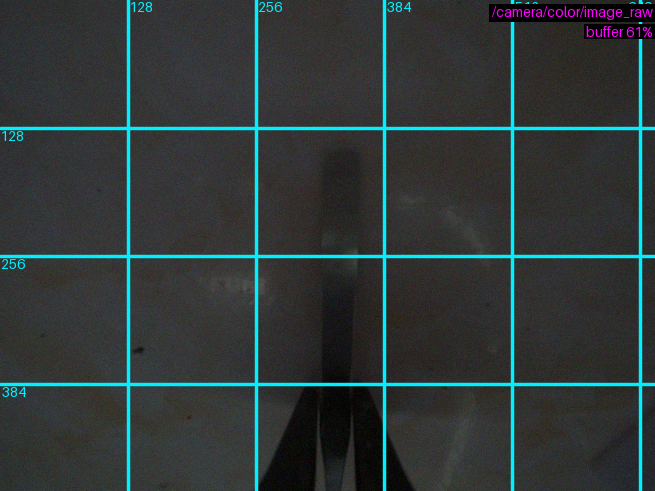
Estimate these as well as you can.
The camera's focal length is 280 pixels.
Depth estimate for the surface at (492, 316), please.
Somewhere near 82 millimeters.
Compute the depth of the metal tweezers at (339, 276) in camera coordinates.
That's 78 millimeters.
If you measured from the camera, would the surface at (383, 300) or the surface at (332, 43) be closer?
The surface at (332, 43).
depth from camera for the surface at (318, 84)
It's 65 millimeters away.
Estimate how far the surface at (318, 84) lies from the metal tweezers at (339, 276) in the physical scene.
That's roughly 46 millimeters.
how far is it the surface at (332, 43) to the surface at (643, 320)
Best guess: 113 millimeters.
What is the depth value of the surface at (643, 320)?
79 millimeters or so.
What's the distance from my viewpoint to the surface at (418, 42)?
Roughly 61 millimeters from the viewpoint.
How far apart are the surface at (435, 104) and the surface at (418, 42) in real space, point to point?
Just about 13 millimeters.
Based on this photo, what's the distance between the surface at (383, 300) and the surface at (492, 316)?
About 33 millimeters apart.
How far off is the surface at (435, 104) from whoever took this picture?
Roughly 64 millimeters.
